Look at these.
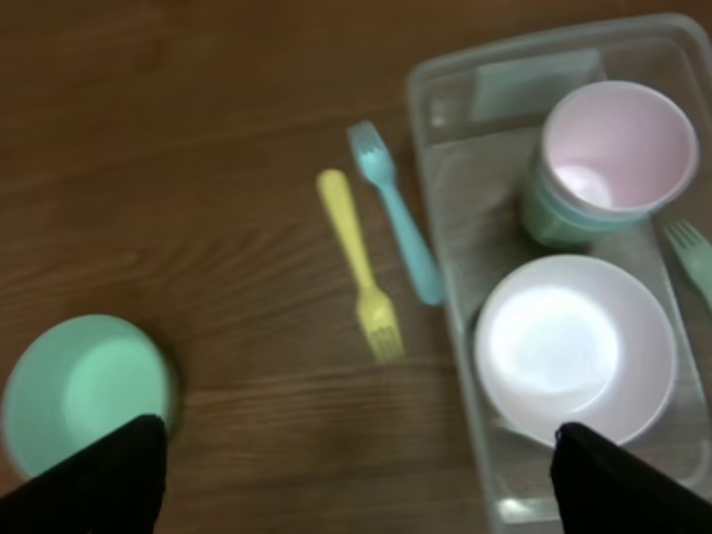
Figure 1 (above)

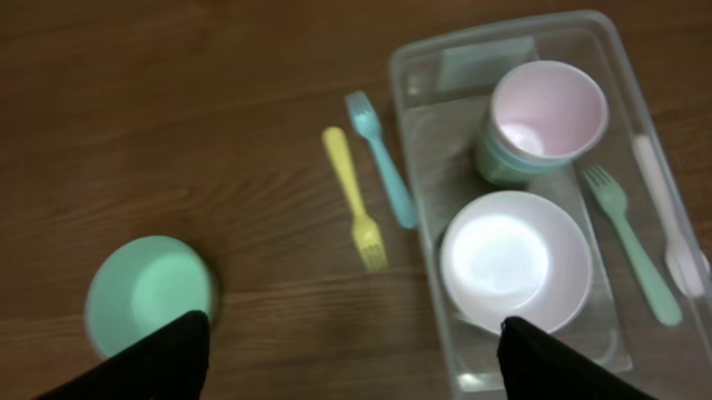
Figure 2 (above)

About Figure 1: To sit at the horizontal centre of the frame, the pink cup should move left.
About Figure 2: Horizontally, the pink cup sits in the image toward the right.
